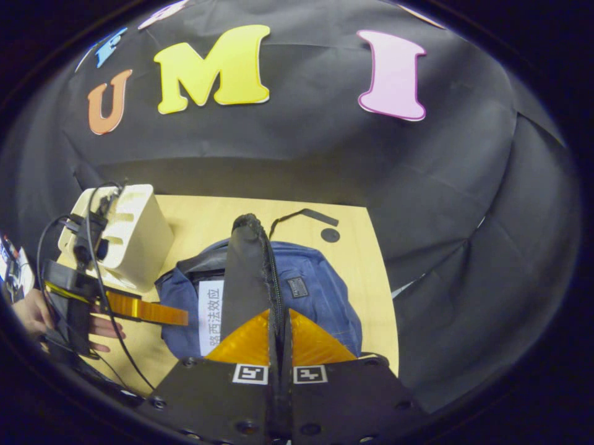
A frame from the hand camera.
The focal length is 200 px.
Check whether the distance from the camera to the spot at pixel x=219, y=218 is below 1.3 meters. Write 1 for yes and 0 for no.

1

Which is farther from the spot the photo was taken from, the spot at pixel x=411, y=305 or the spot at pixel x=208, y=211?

the spot at pixel x=411, y=305

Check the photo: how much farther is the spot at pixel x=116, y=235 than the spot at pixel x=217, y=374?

0.288 meters

